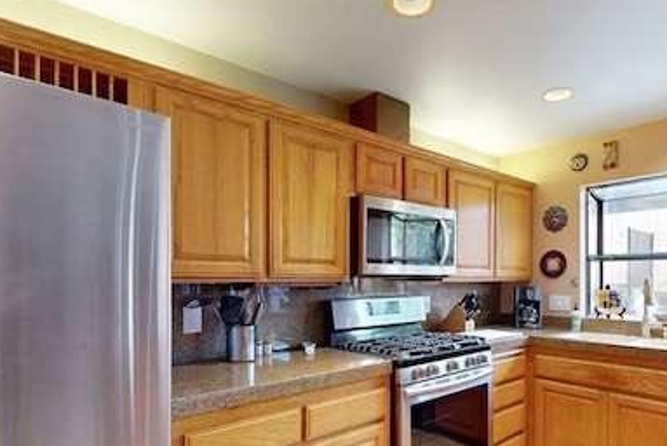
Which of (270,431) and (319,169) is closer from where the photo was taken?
(270,431)

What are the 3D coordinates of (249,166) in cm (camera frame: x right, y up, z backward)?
(-35, 24, -207)

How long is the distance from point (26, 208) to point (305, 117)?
1344mm

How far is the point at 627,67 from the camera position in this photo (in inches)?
85.6

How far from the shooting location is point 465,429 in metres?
2.20

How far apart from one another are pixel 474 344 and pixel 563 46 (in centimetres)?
160

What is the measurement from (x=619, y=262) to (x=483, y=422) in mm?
1798

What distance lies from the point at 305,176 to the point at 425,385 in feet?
3.99

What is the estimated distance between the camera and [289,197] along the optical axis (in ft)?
7.14

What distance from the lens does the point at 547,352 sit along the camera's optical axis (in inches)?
102

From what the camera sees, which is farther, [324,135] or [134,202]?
[324,135]

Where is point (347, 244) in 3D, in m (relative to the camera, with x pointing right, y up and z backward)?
(0.10, -0.13, -2.35)

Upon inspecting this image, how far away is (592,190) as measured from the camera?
319cm

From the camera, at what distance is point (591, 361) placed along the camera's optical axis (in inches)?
92.1

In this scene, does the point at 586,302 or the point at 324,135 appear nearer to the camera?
the point at 324,135

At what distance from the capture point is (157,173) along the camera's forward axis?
1383 millimetres

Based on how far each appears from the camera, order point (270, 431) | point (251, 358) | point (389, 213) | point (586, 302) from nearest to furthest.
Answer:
point (270, 431) < point (251, 358) < point (389, 213) < point (586, 302)

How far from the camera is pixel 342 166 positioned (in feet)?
7.82

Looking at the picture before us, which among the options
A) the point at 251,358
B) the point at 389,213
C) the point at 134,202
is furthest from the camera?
the point at 389,213

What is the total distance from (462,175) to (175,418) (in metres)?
2.32

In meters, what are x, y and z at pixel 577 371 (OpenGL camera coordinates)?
(1.56, -0.94, -2.40)

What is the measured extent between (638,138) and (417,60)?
1.89 meters

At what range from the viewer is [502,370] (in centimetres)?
251
